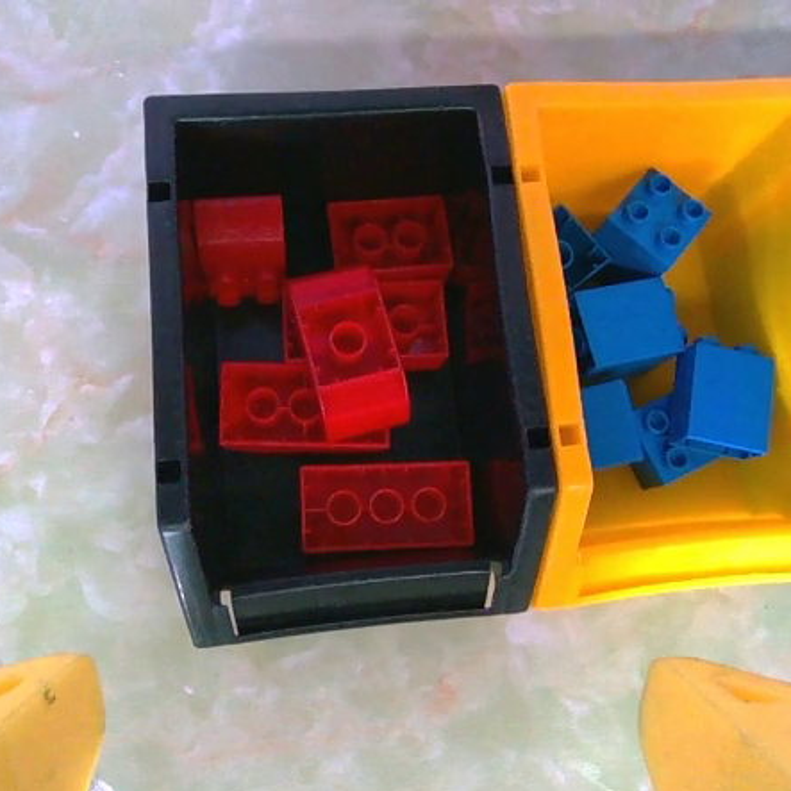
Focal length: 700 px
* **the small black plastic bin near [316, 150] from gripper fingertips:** 7.9 inches
